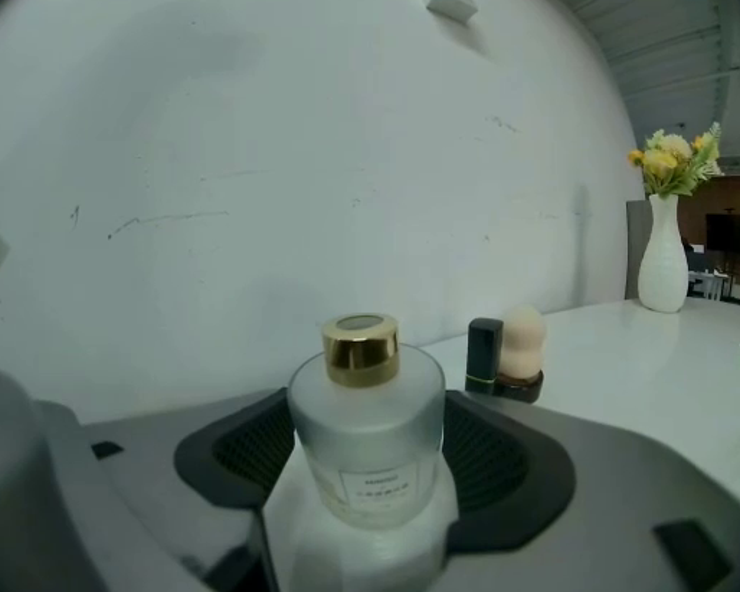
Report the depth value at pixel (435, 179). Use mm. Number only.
239

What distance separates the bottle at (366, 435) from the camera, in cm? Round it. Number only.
6

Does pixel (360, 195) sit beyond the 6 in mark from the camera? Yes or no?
Yes.

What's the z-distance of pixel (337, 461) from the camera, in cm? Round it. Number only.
7

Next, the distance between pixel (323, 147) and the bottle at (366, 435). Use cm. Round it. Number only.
24

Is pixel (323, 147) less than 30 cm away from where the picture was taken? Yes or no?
Yes.

